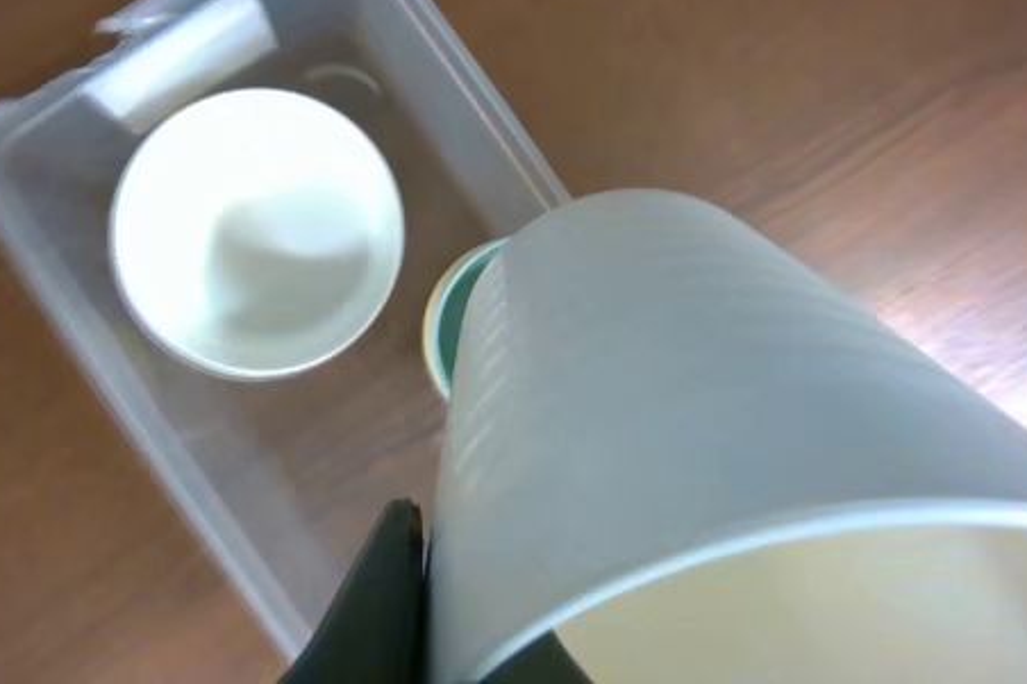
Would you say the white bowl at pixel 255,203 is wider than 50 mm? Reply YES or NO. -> YES
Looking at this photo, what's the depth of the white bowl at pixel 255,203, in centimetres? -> 35.4 cm.
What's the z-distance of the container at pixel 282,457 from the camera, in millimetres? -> Depth: 373 mm.
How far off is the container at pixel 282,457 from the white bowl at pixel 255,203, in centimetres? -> 12.9 cm or so.
